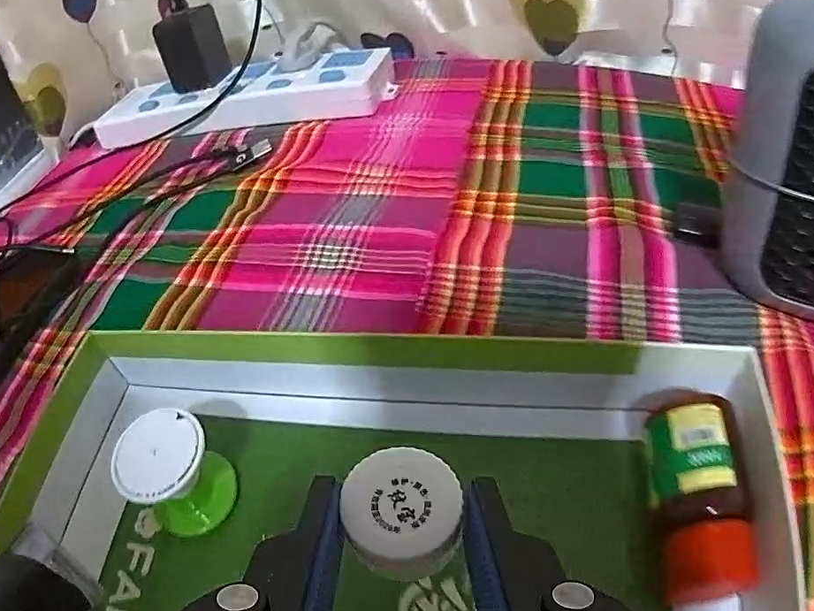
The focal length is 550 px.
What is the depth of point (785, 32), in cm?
11.9
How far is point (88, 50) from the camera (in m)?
0.42
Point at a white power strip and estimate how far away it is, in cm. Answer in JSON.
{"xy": [250, 103], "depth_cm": 35.4}
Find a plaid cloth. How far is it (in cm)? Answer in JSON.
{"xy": [365, 257], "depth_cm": 24.4}
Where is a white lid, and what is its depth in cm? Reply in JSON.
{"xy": [401, 504], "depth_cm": 11.3}
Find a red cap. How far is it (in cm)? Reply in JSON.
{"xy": [711, 562], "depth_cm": 11.4}
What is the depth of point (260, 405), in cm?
19.9
